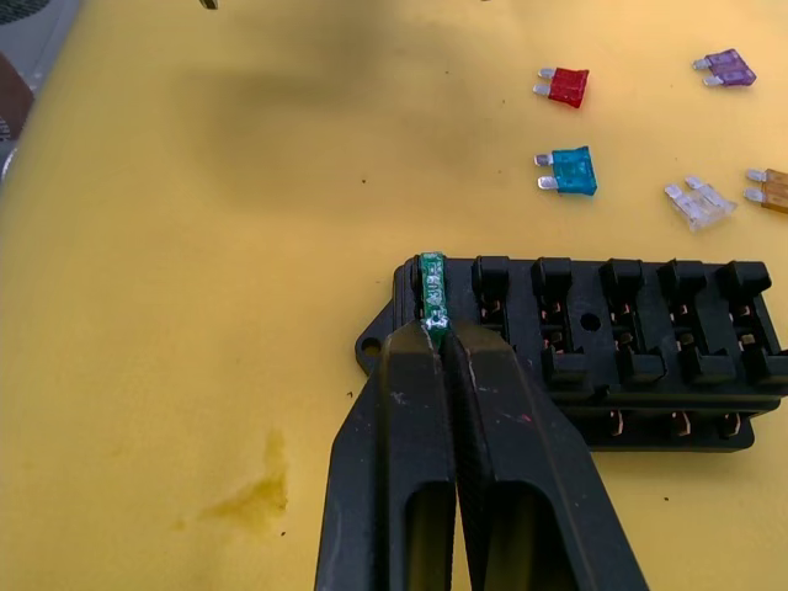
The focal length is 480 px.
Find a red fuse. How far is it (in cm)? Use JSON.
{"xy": [568, 83], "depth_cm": 19.6}
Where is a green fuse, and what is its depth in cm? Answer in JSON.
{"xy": [431, 261], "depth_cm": 11.5}
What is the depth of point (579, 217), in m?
0.170
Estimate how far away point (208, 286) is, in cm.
14.3
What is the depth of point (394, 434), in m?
0.062
